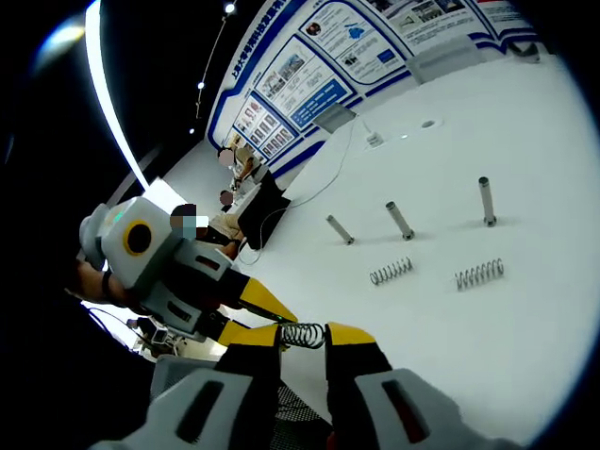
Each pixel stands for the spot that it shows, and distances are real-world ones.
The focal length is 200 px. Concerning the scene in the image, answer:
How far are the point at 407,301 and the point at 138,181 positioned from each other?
4826mm

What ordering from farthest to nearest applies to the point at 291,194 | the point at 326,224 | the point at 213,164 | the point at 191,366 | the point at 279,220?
the point at 213,164 > the point at 291,194 > the point at 279,220 > the point at 326,224 > the point at 191,366

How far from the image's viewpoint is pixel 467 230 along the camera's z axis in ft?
0.539

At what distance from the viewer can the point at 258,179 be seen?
2537 mm

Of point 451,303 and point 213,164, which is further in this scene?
point 213,164

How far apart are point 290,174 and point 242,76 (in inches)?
81.65

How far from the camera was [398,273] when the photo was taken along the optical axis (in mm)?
207

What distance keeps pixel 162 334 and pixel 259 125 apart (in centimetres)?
423.2

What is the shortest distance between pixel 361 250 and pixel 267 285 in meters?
0.238

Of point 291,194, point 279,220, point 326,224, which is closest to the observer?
point 326,224

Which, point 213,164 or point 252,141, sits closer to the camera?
point 252,141

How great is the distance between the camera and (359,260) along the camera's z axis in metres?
0.273

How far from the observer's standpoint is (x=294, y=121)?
8.847 ft

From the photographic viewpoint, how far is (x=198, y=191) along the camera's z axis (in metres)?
4.151

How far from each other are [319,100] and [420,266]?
2.626 metres

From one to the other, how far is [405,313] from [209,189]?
478.4 cm

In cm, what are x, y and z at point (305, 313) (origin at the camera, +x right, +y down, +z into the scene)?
(0.7, 13.3, 27.7)

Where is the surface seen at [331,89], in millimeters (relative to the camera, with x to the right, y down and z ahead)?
(373, -1658, 1985)

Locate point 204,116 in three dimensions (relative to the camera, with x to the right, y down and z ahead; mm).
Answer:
(-2129, -2425, 3569)

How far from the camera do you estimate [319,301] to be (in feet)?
0.898

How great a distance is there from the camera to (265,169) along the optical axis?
262.6cm

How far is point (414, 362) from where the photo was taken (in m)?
0.121

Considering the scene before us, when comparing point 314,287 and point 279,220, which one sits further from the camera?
point 279,220
